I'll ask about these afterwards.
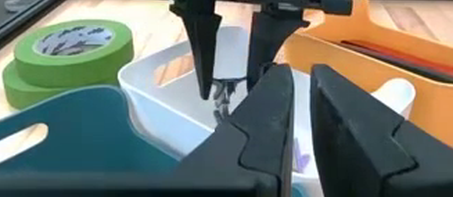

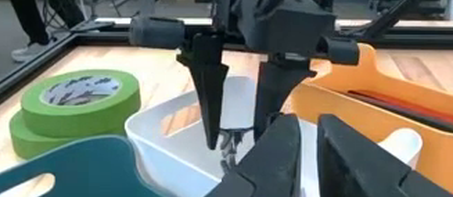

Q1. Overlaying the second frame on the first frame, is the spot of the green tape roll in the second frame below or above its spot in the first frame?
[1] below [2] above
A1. 1

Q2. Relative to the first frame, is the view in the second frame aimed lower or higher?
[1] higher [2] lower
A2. 1

